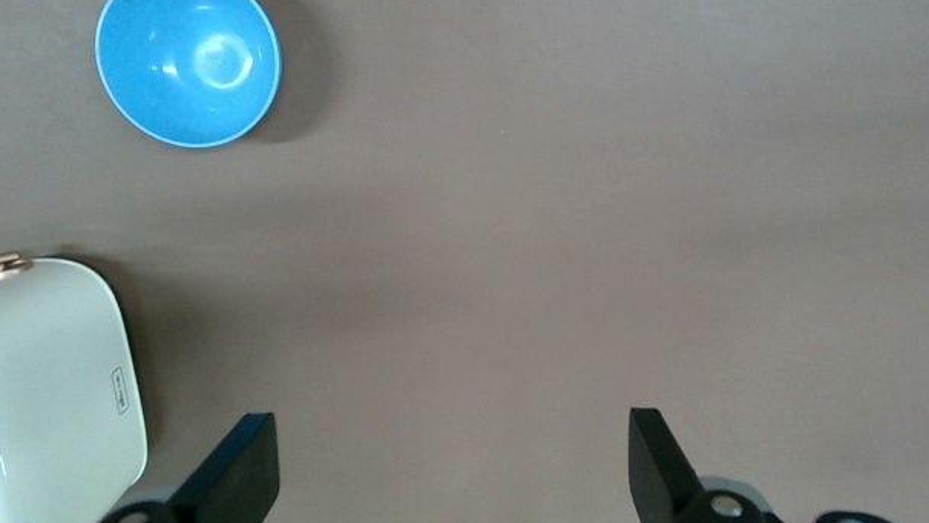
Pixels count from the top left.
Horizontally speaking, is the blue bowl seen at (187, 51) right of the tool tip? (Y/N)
N
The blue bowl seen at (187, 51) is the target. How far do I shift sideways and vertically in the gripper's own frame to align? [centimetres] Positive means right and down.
[-23.9, -15.2]
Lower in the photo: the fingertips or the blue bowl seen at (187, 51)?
the fingertips
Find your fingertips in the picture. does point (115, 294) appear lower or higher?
higher
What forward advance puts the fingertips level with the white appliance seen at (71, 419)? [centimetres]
27.4
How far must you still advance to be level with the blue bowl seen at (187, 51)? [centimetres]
32.9
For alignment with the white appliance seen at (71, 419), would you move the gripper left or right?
left
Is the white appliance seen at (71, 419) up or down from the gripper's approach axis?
down
